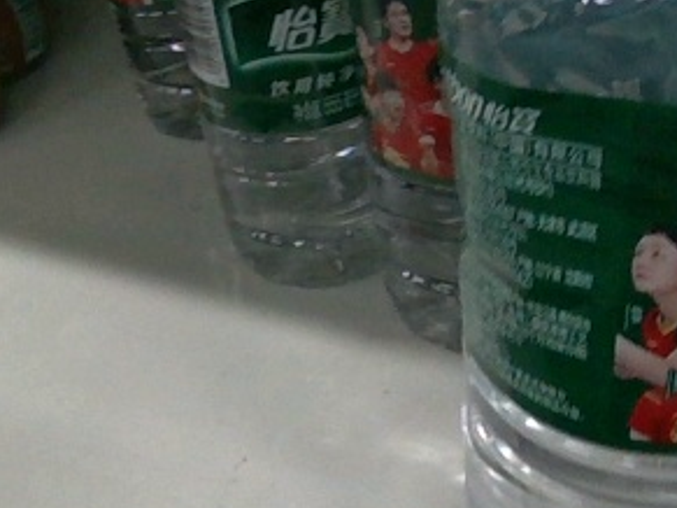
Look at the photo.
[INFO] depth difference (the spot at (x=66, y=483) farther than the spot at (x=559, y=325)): 12.8 cm
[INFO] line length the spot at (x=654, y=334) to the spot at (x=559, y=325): 1.2 cm
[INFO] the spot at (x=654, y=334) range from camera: 11.9 cm
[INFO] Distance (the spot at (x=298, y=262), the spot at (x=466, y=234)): 16.7 cm
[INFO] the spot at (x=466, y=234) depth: 13.9 cm
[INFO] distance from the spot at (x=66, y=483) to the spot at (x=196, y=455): 3.8 cm
